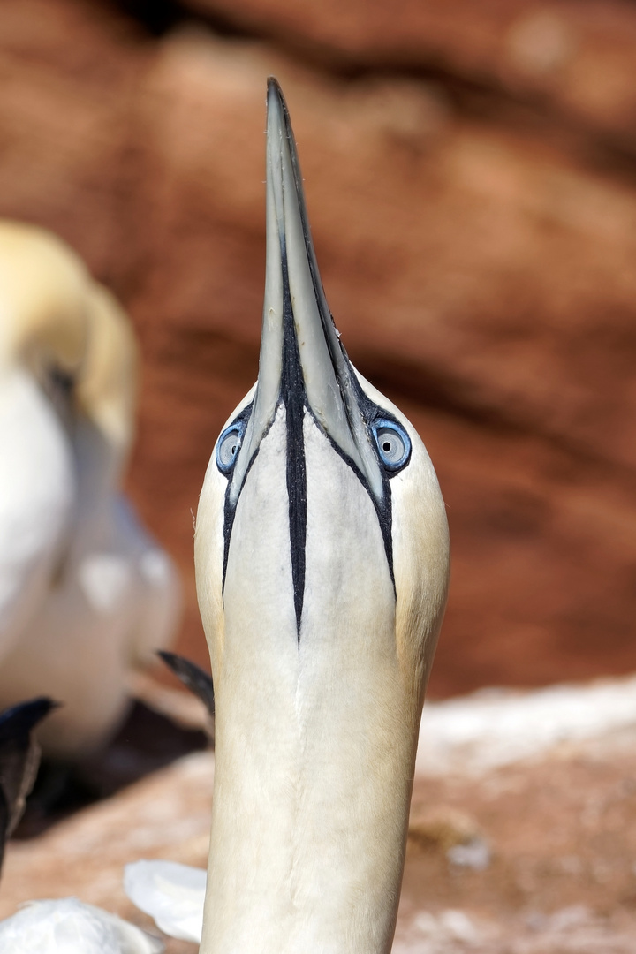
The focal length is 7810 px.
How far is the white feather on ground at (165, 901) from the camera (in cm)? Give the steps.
Opposite edges: (123, 884), (206, 884)
Real size ~ 2.4 cm
Apparent size = 206 - 123 = 83 px
Depth = focal length * real size / apparent size = 7810 * 2.4 / 83 = 225.8 cm
